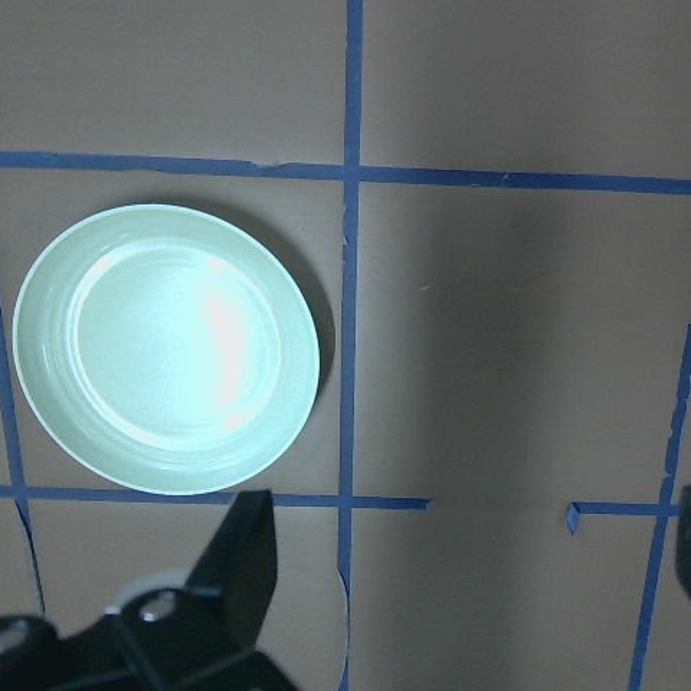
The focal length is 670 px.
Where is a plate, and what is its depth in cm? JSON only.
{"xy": [170, 346], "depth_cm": 45.6}
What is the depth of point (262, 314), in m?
0.45
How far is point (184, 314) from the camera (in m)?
0.45
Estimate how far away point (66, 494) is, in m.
0.49
